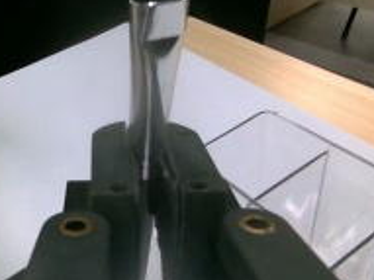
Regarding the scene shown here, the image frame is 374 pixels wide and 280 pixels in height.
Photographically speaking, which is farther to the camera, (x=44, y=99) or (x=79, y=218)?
(x=44, y=99)

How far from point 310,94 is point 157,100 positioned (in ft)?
1.38

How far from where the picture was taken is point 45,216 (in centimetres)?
34.1

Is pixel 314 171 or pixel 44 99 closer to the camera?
pixel 314 171

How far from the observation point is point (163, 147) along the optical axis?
0.307 feet

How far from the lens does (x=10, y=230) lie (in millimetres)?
331

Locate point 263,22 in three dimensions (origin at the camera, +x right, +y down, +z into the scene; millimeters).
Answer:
(238, -381, 1440)

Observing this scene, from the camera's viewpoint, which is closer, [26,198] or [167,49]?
[167,49]

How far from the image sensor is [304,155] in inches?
10.17

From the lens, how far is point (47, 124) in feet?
1.45

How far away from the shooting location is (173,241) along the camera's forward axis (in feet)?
0.27

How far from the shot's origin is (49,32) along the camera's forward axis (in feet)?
3.34

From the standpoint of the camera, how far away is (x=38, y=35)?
1.01 meters

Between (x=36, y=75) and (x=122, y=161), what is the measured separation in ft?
1.58

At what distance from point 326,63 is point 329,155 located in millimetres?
1578

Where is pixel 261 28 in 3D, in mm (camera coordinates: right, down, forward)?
(233, -365, 1450)

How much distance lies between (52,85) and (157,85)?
44.9 centimetres
